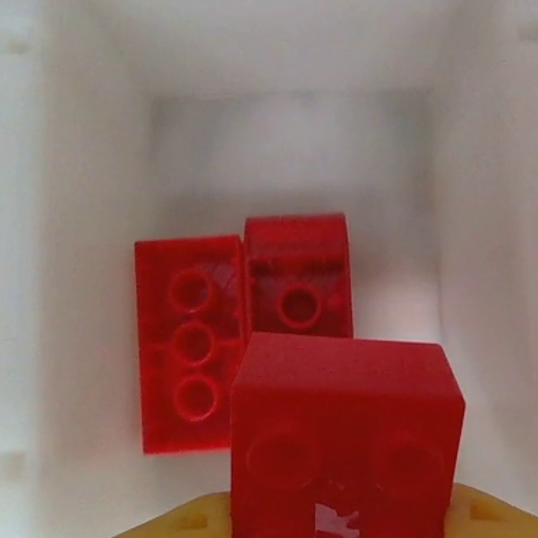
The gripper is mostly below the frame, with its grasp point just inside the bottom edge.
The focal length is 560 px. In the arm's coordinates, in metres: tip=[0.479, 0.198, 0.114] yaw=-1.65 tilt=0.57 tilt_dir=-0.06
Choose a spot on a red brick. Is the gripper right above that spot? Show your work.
Red brick: pixel (347, 453)
Spot straight below the gripper: (331, 521)
Gap right in the picture: about 0.003 m
Gap up in the picture: about 0.014 m
Picture right, in the arm's axes = (cos(yaw), sin(yaw)) = (cos(-1.65), sin(-1.65)) = (-0.079, -0.997)
Picture up, in the arm's axes = (-sin(yaw), cos(yaw)) = (0.997, -0.079)
Move = gap right * picture right + gap up * picture up = 0.003 * (-0.079, -0.997) + 0.014 * (0.997, -0.079) = (0.014, -0.004) m
Target = tip + move = (0.479, 0.198) + (0.014, -0.004) = (0.493, 0.194) m
Length of the move = sqrt(0.014^2 + (-0.004)^2) = 0.015 m
Lined up (within 0.02 m)? 0.015 < 0.02, so yes
